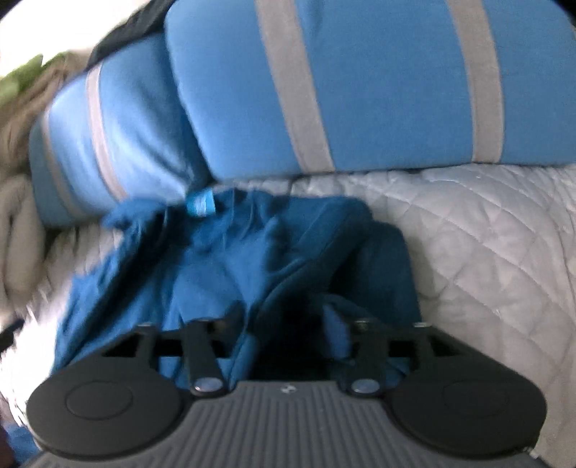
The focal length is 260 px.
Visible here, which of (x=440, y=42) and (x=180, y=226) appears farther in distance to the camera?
(x=180, y=226)

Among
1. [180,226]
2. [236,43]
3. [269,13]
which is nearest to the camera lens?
[269,13]

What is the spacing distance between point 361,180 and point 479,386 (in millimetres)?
289

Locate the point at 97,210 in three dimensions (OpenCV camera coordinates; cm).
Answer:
(-42.5, -7.2, 49.3)

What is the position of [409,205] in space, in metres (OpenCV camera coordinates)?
(0.126, -0.037, 0.250)

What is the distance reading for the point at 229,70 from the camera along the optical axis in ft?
0.908

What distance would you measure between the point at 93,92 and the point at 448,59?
552 millimetres

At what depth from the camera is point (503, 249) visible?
17.5 cm

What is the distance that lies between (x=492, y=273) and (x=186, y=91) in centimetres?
42.0

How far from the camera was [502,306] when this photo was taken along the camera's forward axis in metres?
0.154

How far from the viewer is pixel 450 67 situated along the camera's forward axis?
0.629 feet

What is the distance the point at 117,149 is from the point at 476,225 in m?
0.522

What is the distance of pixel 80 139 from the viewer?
1.259 ft

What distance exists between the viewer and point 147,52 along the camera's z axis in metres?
0.310

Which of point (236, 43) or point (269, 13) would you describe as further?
point (236, 43)

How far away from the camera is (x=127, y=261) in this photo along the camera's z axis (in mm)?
286

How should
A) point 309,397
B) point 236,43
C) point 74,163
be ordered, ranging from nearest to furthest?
point 309,397 → point 236,43 → point 74,163

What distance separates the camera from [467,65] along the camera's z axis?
0.598 ft

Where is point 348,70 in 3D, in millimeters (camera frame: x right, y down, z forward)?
(66, -181, 235)

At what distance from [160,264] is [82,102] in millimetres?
379

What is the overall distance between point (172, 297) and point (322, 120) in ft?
0.866

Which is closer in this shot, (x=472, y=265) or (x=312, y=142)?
(x=472, y=265)

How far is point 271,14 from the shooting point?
22.1 centimetres
